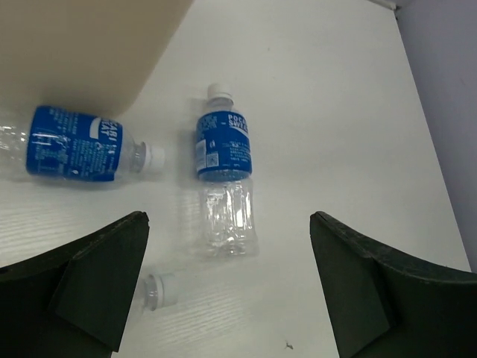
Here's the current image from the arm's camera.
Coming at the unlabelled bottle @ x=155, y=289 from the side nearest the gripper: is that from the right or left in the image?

right

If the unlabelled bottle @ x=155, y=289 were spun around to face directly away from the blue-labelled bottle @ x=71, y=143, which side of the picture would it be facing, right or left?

right

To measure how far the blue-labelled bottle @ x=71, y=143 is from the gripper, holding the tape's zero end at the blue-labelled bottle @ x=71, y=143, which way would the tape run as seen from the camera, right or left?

right

